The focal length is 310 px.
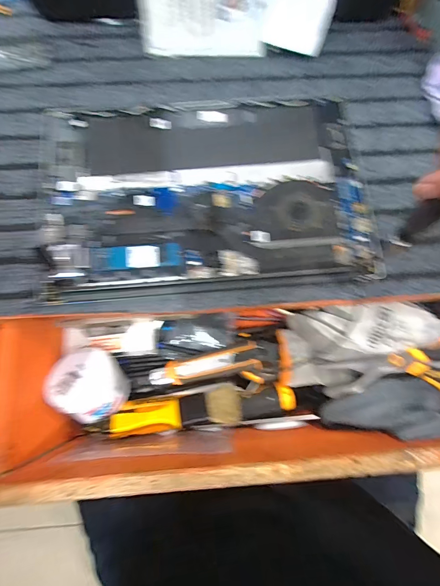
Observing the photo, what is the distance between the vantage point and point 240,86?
36.6cm

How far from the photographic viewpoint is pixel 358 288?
31.1 cm

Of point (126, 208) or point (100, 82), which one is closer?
point (126, 208)

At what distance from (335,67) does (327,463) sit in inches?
17.20

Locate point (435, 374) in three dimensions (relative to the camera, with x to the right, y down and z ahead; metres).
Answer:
(0.235, 0.088, 0.343)

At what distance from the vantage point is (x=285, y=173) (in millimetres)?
331

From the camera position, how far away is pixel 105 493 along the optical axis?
277 mm

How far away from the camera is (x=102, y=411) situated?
37.7cm

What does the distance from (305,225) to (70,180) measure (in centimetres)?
24.2

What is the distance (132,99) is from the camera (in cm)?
35.2

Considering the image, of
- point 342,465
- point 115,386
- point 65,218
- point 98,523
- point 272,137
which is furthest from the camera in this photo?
point 98,523

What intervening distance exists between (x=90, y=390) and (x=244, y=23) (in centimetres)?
46.1

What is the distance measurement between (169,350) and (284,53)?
1.324 feet

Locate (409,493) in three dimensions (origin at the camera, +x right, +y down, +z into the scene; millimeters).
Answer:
(299, 317, 497)

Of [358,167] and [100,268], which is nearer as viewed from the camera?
[100,268]

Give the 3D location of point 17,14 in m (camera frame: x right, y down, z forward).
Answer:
(-0.250, -0.343, 0.387)

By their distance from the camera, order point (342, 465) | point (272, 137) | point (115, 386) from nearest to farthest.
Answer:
1. point (342, 465)
2. point (272, 137)
3. point (115, 386)

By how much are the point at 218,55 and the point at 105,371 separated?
0.408 m

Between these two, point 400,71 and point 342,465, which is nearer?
point 342,465

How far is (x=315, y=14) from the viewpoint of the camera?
0.344m

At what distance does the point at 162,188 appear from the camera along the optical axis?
0.323m

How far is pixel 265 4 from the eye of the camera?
1.135ft

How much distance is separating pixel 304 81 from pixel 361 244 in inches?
8.57
